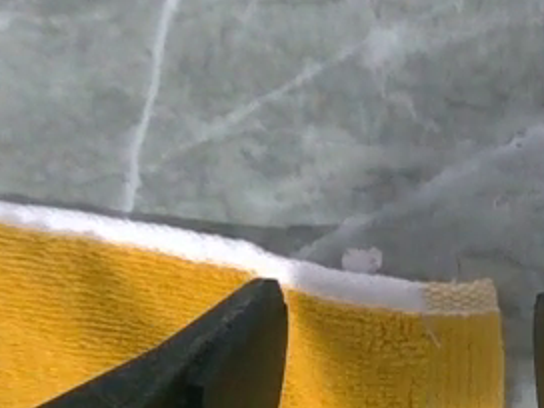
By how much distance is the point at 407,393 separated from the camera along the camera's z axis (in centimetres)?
16.0

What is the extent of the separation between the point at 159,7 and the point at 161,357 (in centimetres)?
8.5

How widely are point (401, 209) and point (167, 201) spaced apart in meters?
0.05

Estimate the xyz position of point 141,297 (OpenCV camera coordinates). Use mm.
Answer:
(-25, 19, 182)

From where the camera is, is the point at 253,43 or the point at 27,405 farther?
the point at 27,405

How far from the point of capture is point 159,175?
0.586 feet

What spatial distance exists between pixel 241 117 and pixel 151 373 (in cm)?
7.5

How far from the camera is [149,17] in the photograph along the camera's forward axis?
0.573ft

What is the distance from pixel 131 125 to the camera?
0.18 metres

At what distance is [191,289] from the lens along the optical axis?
0.581 feet

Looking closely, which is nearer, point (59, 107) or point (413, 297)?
point (413, 297)

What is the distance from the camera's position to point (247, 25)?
0.17 meters

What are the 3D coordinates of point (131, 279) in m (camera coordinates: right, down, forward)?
(-0.027, 0.015, 0.183)

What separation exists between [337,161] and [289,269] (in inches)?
0.90

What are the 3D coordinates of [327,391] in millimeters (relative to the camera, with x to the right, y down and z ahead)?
(11, 35, 166)

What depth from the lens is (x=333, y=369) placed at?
0.542ft

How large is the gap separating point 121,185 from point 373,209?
2.06 inches

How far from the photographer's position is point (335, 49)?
161 millimetres

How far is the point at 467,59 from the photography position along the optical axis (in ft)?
0.50

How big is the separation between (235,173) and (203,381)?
2.93 inches
